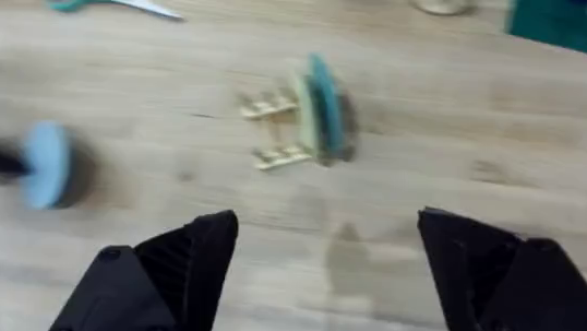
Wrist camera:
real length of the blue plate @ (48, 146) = 12cm
